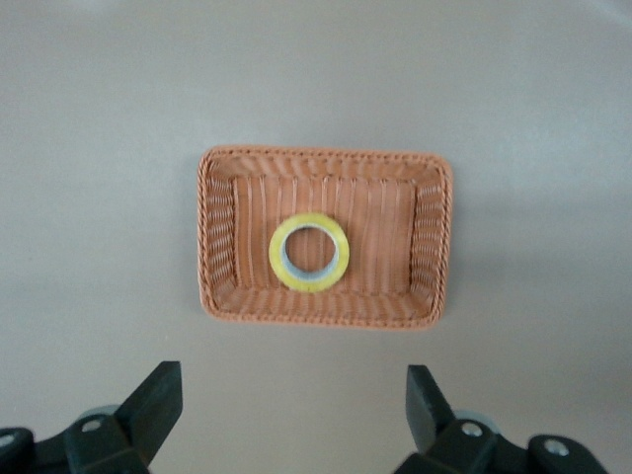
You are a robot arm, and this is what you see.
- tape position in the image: [280, 258]
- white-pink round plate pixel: not in this picture
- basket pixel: [322, 155]
